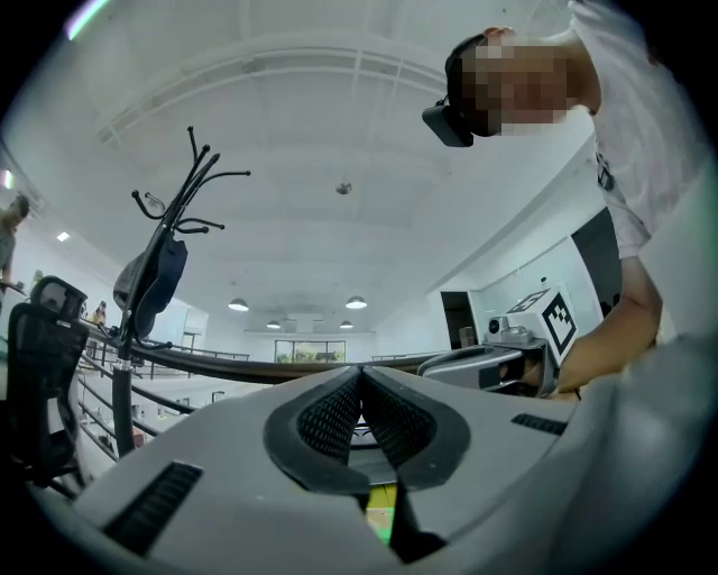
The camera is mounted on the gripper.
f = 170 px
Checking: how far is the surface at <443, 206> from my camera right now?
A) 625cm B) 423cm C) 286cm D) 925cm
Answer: C)
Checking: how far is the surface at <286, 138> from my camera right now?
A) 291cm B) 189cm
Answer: B)
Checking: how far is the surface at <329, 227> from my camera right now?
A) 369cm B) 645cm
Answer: A)
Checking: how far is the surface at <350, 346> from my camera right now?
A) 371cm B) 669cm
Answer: B)
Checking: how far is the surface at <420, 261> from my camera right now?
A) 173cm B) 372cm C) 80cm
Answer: B)
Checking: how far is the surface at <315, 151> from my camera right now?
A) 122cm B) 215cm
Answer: B)
